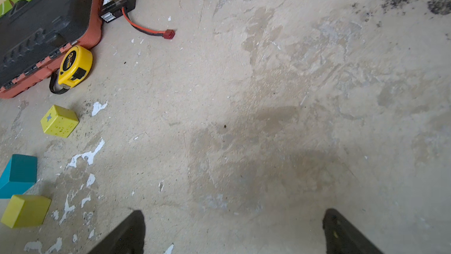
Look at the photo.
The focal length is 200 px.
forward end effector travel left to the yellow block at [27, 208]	107 mm
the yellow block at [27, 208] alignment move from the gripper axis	left 248 mm, down 124 mm
